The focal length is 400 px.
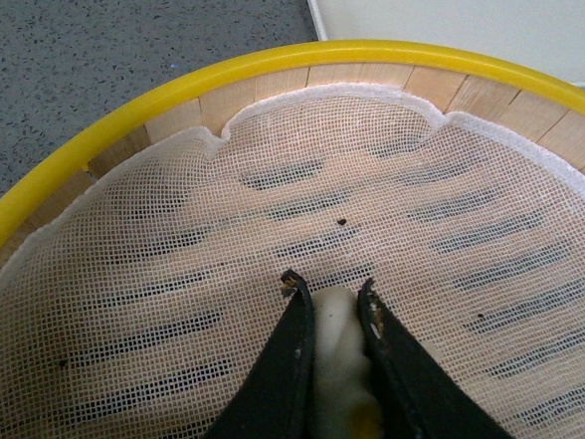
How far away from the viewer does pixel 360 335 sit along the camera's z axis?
0.085 metres

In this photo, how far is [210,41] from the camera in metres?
0.209

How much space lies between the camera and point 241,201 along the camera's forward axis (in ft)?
0.420

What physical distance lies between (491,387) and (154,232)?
107mm

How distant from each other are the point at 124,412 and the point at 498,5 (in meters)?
0.300

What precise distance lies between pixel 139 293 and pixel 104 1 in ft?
0.609

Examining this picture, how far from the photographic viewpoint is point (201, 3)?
22.3 centimetres

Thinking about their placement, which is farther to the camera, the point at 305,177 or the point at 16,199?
the point at 305,177

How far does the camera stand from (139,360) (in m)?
0.104

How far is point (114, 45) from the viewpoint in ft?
0.661

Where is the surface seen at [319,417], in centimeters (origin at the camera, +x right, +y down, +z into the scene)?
(0.5, 3.7, 7.3)

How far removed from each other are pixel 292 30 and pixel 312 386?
7.79 inches

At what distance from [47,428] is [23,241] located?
0.045 m

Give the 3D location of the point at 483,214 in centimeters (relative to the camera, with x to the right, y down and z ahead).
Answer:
(6.7, -0.2, 13.9)

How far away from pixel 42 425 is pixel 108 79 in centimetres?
15.4

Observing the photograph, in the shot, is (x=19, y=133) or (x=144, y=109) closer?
(x=144, y=109)

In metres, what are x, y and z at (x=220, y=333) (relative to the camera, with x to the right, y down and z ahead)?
(-0.020, 0.032, 0.110)

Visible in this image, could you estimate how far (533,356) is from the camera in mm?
117

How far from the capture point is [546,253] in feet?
0.439

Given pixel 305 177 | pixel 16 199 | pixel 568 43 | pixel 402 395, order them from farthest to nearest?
pixel 568 43 → pixel 305 177 → pixel 16 199 → pixel 402 395

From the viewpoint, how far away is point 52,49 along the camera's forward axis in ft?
0.650

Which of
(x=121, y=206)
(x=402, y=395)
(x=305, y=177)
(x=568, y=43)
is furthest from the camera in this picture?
(x=568, y=43)

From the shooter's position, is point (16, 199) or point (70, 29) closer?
point (16, 199)
